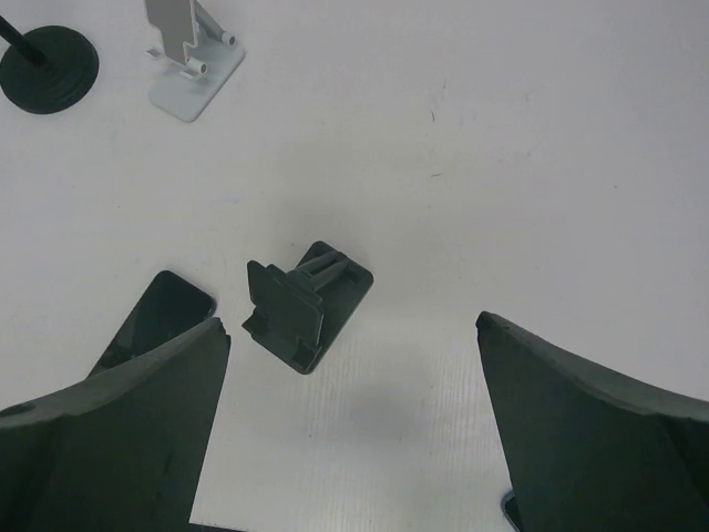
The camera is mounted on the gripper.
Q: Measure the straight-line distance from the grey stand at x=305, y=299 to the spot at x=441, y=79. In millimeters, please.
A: 307
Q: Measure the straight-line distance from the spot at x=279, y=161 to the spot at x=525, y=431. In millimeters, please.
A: 402
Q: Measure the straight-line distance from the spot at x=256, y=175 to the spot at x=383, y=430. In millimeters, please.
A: 284
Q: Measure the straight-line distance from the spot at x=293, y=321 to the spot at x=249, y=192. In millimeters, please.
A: 173
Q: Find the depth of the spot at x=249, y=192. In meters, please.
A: 0.450
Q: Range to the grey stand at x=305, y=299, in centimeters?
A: 31.1
